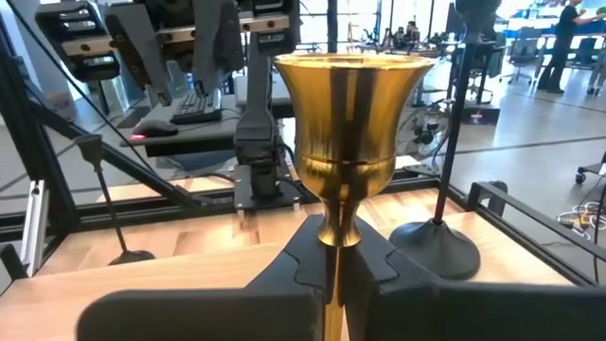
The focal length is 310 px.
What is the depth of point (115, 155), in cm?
49.9
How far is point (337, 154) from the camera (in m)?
0.07
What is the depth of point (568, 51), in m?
4.76
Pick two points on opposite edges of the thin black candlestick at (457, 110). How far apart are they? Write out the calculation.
Physical span ≈ 13.1 cm
Endpoints: (436, 223), (470, 44)
Apparent span = √((470 - 436)² + (223 - 44)²) = 182 px
